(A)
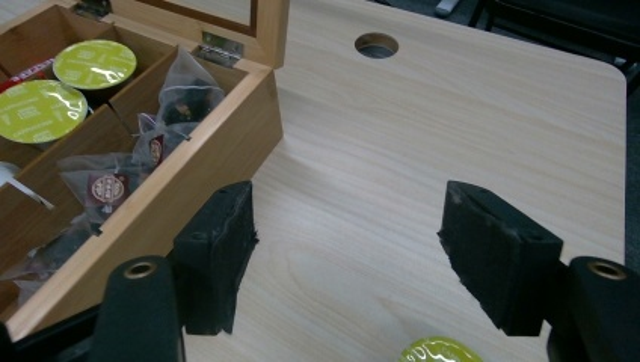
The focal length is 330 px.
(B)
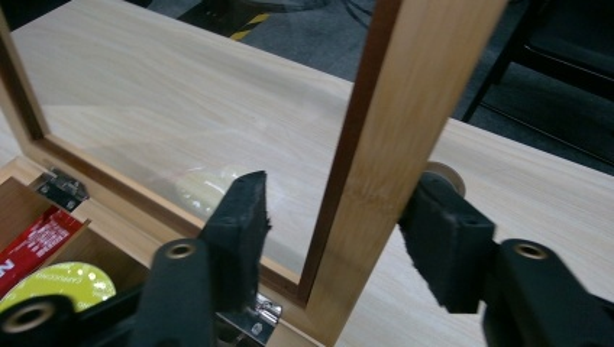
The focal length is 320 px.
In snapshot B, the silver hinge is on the left.
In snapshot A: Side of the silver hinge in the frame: left.
